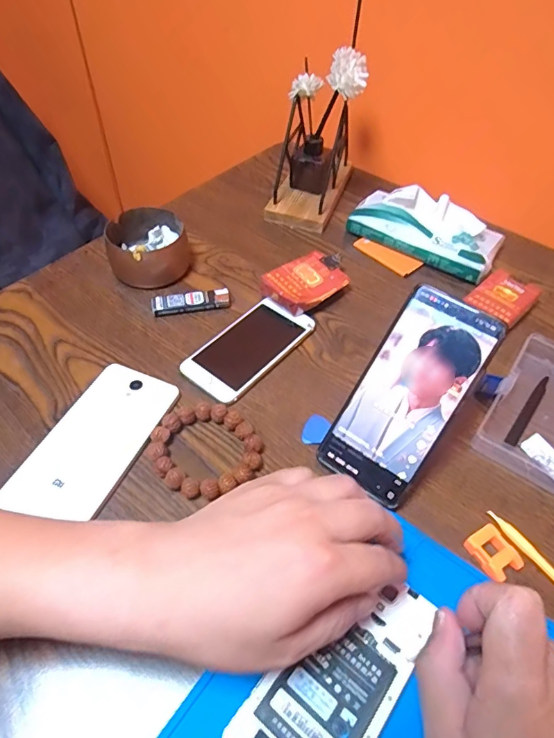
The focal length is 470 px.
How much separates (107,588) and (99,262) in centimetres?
42.0

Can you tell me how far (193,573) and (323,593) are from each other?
6.4 cm

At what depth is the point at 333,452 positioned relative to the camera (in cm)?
38.0

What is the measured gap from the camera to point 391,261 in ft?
1.89

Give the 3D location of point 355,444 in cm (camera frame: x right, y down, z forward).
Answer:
(6.3, 6.0, 37.4)

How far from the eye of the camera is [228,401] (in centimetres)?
42.1

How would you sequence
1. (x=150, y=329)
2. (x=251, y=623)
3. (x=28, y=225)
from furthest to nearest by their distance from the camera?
(x=28, y=225) > (x=150, y=329) > (x=251, y=623)

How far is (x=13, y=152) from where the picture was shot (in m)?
0.91

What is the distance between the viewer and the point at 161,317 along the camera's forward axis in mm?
490

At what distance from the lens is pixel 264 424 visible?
0.41 m

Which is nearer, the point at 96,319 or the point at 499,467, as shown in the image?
the point at 499,467

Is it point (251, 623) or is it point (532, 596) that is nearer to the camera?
point (532, 596)

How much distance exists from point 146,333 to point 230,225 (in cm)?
21.3

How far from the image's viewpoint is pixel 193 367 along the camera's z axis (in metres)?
0.44

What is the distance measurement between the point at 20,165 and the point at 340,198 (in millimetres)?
667

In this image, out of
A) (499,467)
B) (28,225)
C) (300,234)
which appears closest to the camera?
(499,467)

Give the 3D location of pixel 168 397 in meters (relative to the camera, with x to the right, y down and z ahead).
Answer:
(-0.097, 0.025, 0.419)

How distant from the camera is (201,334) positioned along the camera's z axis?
47.6 centimetres

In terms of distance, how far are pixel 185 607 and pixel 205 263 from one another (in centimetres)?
41.0

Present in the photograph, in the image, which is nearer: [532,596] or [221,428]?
[532,596]

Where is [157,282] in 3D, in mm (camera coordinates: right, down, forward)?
(-133, -96, 522)

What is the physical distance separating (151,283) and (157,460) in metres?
0.23

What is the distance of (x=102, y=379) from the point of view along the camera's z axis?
425 mm
